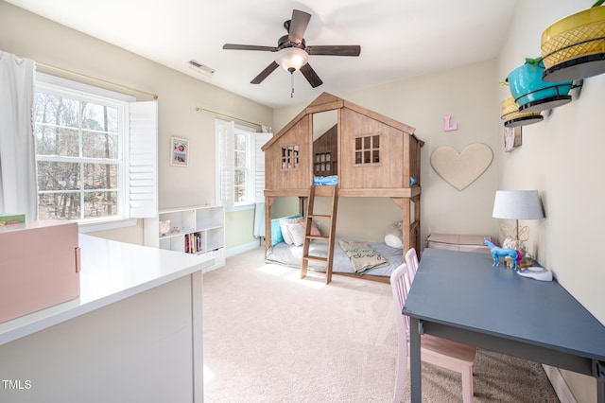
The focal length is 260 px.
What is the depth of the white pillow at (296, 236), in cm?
402.7
